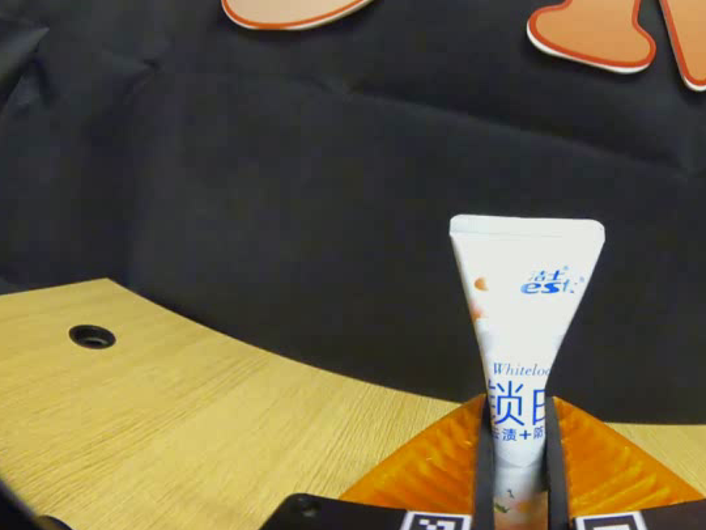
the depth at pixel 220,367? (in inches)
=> 18.5
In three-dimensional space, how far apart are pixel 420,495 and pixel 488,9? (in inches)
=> 16.5
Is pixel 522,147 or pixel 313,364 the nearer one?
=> pixel 522,147
